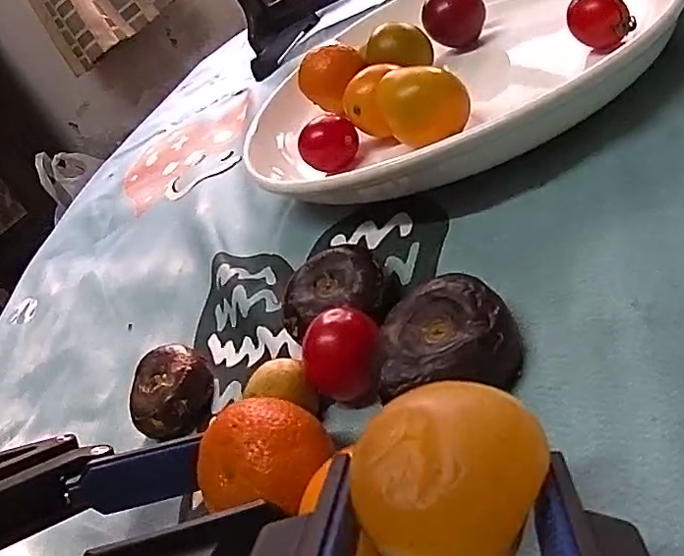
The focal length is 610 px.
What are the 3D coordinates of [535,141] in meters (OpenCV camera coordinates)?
(0.071, -0.052, 0.216)

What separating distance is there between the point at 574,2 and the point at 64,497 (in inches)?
11.77

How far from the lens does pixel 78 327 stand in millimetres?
401

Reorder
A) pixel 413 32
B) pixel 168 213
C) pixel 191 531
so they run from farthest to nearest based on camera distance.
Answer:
1. pixel 168 213
2. pixel 413 32
3. pixel 191 531

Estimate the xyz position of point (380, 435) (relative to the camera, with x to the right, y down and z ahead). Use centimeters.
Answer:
(0.6, 2.8, 10.4)

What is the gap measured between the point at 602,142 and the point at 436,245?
0.077 m

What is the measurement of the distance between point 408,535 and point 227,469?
0.278ft

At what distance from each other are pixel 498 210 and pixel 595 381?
9.3cm

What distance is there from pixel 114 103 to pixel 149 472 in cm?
158.8

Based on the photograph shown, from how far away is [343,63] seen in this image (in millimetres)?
337

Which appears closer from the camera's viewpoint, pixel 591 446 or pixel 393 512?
pixel 393 512

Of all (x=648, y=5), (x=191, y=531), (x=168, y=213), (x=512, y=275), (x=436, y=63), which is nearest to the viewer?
(x=191, y=531)

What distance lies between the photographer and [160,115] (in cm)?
71.8

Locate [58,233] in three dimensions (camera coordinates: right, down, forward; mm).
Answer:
(-297, -49, 580)

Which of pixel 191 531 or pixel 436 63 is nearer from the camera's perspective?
pixel 191 531

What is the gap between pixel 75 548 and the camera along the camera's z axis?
0.237 m

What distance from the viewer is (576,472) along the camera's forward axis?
133 millimetres

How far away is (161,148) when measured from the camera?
55.5cm

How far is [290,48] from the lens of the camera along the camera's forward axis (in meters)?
0.616

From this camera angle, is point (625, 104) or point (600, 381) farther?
point (625, 104)

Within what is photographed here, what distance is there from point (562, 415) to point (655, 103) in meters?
0.146

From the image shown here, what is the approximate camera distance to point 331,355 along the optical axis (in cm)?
18.9

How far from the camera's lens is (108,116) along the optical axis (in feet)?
5.227
